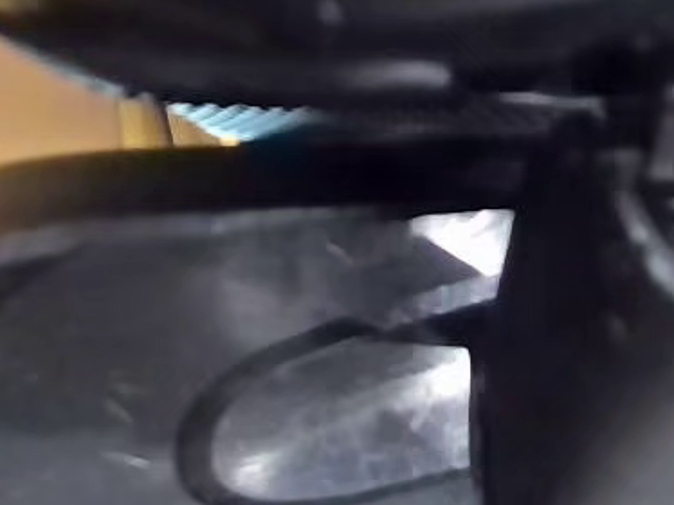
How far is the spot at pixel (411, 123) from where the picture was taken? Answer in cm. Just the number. 6.5
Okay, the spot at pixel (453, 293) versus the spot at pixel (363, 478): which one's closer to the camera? spot at pixel (453, 293)
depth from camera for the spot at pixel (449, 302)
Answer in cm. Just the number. 8.3
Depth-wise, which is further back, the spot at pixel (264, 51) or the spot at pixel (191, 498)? spot at pixel (191, 498)
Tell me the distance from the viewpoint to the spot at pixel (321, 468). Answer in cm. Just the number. 10.3
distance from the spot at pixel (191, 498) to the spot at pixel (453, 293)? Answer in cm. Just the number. 6.1
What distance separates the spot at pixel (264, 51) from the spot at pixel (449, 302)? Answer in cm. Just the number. 5.0
